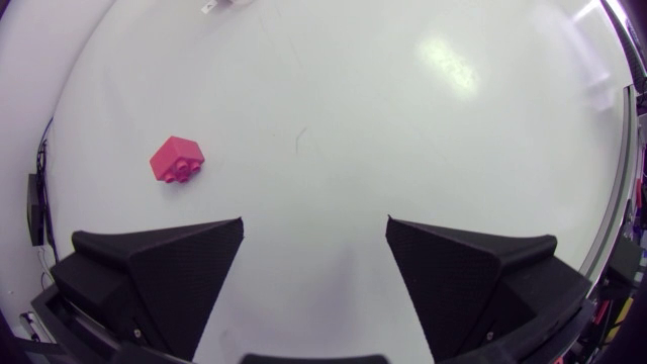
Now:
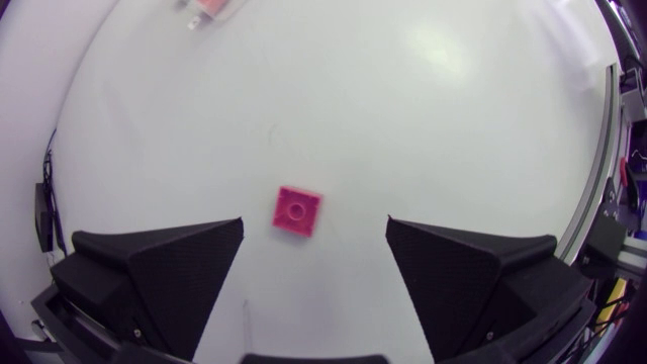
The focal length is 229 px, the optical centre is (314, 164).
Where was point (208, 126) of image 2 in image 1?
[217, 127]
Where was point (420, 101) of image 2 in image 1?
[470, 114]
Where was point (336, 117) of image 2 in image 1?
[378, 126]
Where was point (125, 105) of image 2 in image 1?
[122, 97]
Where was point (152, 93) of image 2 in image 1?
[152, 84]
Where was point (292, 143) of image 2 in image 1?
[324, 153]
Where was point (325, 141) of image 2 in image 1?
[364, 153]
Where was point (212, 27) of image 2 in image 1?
[231, 11]
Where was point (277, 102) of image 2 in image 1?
[306, 102]
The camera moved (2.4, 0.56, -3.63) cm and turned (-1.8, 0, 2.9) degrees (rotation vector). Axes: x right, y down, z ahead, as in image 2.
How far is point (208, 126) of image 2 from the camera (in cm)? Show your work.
In image 1: (217, 127)
Lens distortion: too large to triangulate
Depth ≈ 20.5 cm
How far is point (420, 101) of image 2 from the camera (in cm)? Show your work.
In image 1: (470, 114)
Lens distortion: too large to triangulate
Depth ≈ 17.3 cm
